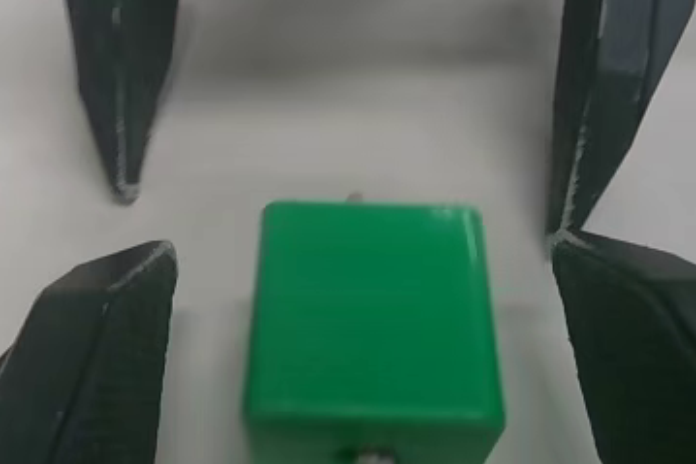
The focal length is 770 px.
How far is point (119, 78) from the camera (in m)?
0.122
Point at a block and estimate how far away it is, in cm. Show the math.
Pixel: (371, 340)
Opposite edges: (250, 345), (496, 351)
Size in pixels = √((496 − 250)² + (351 − 345)²) = 246 px
Real size ≈ 2.7 cm
Depth = focal length × real size ÷ size in pixels = 770 × 2.7 ÷ 246 = 8.5 cm
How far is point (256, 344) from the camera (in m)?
0.085
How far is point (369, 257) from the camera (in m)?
0.092
